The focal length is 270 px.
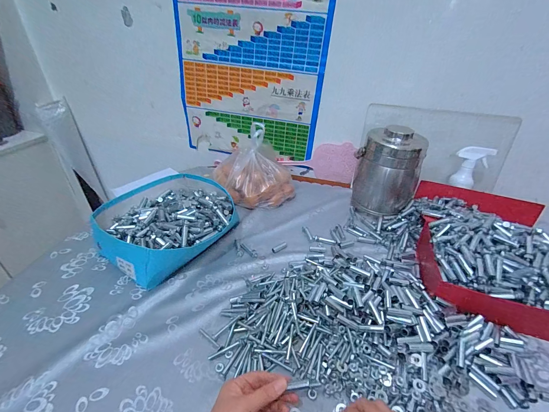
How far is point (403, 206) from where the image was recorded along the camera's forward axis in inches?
28.02

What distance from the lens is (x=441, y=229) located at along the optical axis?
566 millimetres

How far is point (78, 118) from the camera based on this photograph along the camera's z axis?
110.3 cm

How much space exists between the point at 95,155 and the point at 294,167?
919mm

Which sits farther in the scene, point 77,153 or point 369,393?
point 77,153

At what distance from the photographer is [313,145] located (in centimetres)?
88.5

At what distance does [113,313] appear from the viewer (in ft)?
1.57

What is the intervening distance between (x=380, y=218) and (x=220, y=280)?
44.1 centimetres

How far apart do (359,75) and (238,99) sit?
0.37m

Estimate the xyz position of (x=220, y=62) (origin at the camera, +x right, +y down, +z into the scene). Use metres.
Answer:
(-0.166, -0.442, 0.818)

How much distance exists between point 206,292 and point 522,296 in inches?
21.93

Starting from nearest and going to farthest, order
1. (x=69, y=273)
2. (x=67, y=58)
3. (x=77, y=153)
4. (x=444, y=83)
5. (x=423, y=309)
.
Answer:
(x=423, y=309) → (x=69, y=273) → (x=444, y=83) → (x=67, y=58) → (x=77, y=153)

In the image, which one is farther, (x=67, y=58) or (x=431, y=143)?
(x=67, y=58)

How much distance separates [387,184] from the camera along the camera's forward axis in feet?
2.30

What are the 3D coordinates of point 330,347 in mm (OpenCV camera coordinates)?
(90, 229, 429)

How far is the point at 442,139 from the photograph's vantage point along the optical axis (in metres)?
0.80

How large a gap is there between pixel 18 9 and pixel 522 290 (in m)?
1.59

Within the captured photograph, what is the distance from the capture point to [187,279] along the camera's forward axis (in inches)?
21.42

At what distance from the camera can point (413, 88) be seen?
746 mm

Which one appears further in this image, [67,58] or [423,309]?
[67,58]

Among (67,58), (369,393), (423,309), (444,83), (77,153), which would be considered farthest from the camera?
(77,153)

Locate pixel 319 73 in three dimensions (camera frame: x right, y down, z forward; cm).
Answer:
(13.0, -37.9, 76.0)

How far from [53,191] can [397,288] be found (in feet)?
4.35
